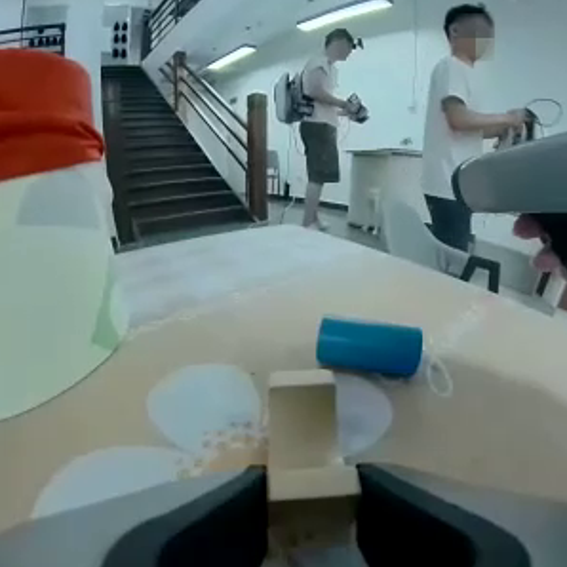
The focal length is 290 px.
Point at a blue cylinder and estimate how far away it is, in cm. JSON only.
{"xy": [371, 349], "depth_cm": 16.3}
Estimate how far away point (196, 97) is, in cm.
320.8
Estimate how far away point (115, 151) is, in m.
1.748
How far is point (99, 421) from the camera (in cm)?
13.0
